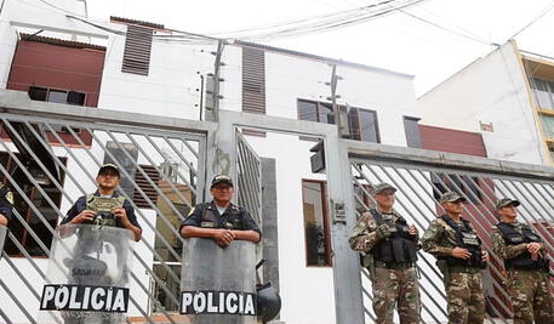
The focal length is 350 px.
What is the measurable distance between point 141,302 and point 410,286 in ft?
19.3

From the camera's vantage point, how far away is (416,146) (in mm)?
11426

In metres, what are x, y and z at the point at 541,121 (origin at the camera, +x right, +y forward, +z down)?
(9.80, 14.11, -1.44)

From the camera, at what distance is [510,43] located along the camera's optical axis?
15202 millimetres

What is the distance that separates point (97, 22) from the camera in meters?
10.3

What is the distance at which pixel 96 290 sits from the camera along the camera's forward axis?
6.87 ft

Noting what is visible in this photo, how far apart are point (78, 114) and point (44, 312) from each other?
1643 millimetres

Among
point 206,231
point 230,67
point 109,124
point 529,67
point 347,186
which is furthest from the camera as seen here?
point 529,67

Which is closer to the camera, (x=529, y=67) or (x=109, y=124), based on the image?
(x=109, y=124)

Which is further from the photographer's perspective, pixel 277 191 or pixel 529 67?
pixel 529 67

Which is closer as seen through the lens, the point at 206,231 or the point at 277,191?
the point at 206,231

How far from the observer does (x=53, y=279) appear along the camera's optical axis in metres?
2.09

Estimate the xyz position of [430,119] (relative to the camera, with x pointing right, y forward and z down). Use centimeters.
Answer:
(725, 1756, -196)

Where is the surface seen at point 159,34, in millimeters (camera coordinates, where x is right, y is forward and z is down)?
(-3394, 10113, -3627)

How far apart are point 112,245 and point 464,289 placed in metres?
3.24

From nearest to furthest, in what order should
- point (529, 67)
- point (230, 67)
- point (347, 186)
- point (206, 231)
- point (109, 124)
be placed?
point (206, 231)
point (109, 124)
point (347, 186)
point (230, 67)
point (529, 67)

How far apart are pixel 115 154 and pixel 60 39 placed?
15.6ft

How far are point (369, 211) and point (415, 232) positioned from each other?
445 millimetres

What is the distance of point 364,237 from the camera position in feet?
10.5

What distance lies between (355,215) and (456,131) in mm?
11149

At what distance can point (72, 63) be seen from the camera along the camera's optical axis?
9730 millimetres

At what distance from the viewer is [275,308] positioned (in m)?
3.10

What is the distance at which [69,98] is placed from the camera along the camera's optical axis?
9236 mm
